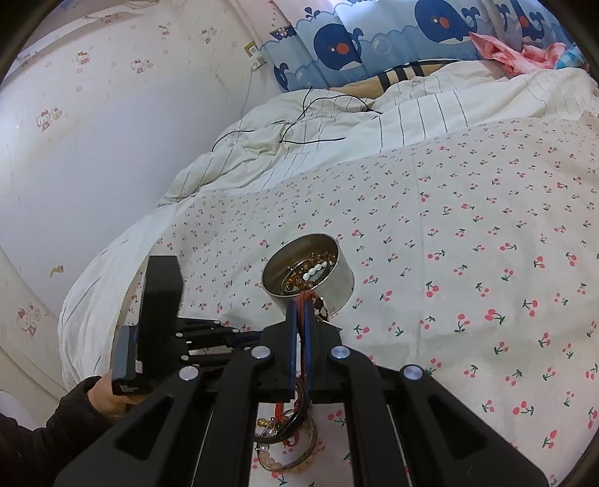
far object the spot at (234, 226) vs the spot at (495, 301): the spot at (234, 226)
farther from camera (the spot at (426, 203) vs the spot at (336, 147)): the spot at (336, 147)
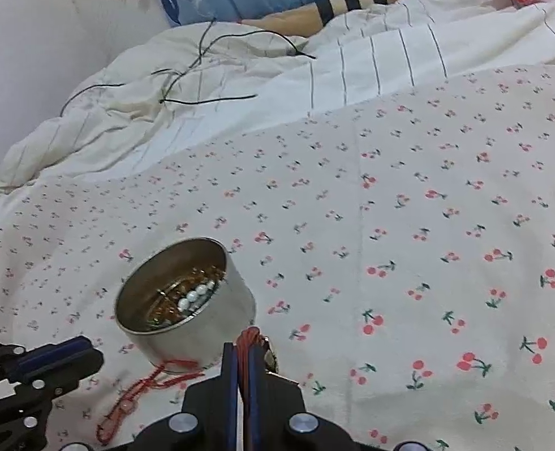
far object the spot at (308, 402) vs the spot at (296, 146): the spot at (296, 146)
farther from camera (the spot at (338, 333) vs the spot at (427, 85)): the spot at (427, 85)
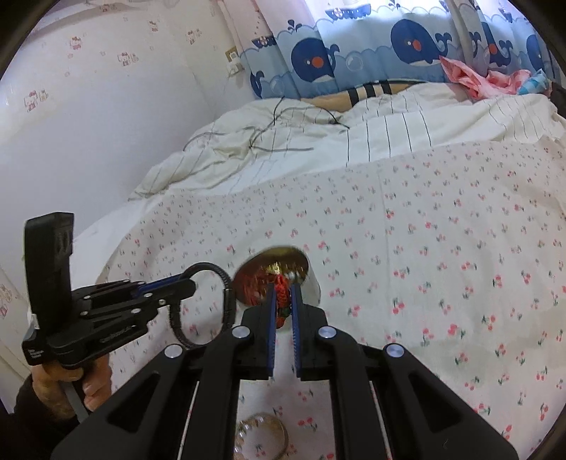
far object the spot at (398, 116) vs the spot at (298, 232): the spot at (398, 116)
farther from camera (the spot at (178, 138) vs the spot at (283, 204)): the spot at (178, 138)
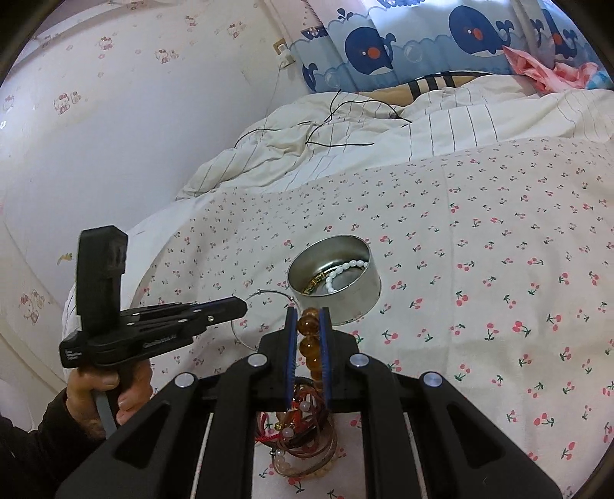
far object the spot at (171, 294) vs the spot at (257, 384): the spot at (171, 294)
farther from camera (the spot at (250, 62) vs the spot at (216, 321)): the spot at (250, 62)
